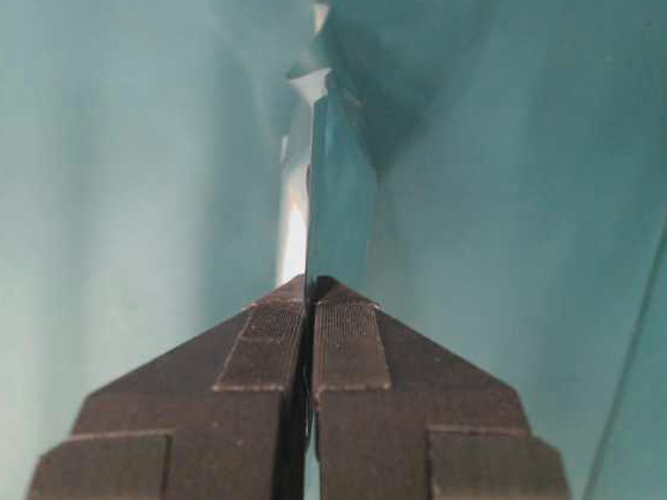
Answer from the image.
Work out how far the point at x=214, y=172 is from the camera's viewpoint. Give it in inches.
Roughly 11.9 inches.

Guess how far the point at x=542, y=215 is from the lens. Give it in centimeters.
It's roughly 30.9 centimeters from the lens.

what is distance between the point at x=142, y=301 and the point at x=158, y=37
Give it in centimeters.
Approximately 11.0 centimeters.

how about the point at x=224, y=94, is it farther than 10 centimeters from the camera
Yes.

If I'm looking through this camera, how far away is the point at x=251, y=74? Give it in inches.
I'd say 11.2 inches.

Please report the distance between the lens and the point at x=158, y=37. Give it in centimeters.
Around 28.0 centimeters.

